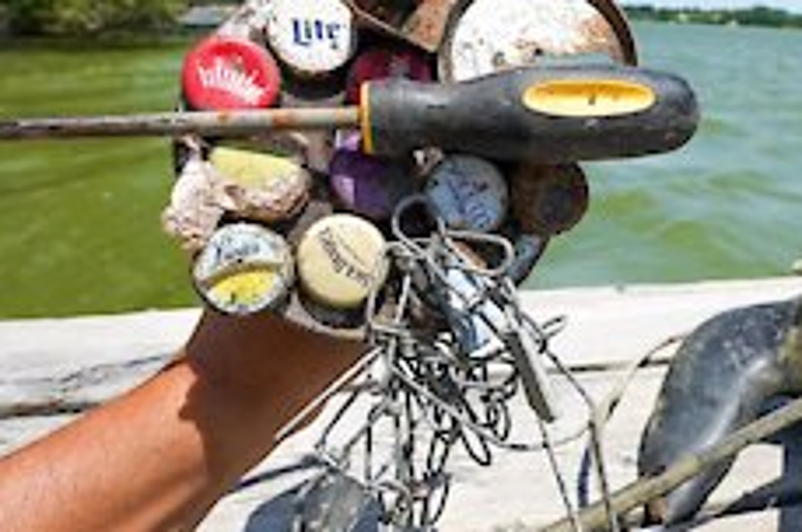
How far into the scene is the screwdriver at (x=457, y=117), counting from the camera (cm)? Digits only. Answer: 35.4
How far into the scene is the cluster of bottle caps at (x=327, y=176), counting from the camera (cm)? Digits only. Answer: 38.9
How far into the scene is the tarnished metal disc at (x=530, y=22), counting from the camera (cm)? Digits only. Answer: 38.5
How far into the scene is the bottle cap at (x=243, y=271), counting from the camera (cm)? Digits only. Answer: 35.6
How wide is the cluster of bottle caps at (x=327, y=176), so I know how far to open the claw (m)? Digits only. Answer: 0.133
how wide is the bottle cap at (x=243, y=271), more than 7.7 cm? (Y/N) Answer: N
